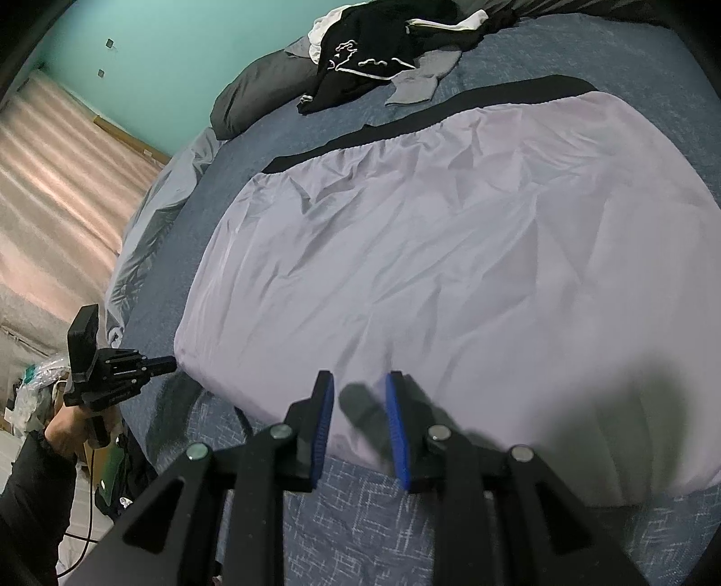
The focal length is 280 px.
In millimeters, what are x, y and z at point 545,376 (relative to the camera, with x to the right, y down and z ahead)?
(78, 27, 96)

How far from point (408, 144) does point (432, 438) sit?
0.258 metres

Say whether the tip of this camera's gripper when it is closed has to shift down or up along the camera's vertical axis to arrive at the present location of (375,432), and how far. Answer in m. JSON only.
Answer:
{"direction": "down", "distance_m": 0.026}

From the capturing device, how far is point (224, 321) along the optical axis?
0.240 m

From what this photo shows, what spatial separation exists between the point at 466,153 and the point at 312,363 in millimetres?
197

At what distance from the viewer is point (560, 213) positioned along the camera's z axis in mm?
118

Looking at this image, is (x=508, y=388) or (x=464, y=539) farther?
(x=508, y=388)

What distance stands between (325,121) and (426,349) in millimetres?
524

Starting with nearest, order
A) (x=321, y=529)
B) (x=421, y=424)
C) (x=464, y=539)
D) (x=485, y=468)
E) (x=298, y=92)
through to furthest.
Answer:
(x=464, y=539), (x=485, y=468), (x=421, y=424), (x=321, y=529), (x=298, y=92)

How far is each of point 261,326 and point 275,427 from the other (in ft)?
0.470

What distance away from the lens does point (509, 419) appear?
0.100m

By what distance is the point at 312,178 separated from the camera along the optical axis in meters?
0.277

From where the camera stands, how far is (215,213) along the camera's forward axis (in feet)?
1.917

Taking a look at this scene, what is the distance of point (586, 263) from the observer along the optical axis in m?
0.099

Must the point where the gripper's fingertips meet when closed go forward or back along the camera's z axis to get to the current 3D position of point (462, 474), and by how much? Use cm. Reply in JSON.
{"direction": "back", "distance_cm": 7.0}

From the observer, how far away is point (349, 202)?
0.237 metres

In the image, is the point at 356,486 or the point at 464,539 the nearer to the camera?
the point at 464,539

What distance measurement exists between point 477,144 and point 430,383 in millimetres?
188

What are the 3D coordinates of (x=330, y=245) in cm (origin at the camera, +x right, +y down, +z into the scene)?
(-2.3, -5.3, 22.0)

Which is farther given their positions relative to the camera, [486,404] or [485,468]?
[486,404]

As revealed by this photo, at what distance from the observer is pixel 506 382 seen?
107 mm

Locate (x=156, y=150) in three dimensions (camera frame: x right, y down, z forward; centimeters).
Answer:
(-144.7, -114.2, 132.8)

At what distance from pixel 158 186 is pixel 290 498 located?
1705mm

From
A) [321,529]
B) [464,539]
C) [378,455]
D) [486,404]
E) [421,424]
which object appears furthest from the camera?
[321,529]

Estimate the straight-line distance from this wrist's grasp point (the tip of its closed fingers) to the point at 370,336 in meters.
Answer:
0.036

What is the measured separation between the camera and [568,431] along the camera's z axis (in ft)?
0.269

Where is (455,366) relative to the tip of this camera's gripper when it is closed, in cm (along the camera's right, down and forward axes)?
(4.4, -1.1, -0.5)
